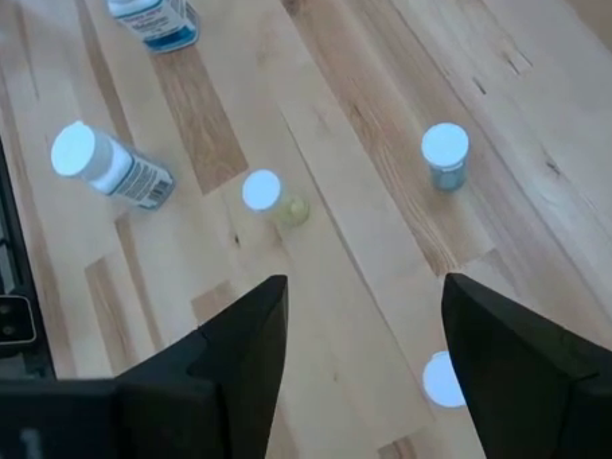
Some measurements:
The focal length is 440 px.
Based on this wrist cam shot, is the small white-capped bottle at (92,158) left of where the TCP is now? Reply YES or NO.
=> YES
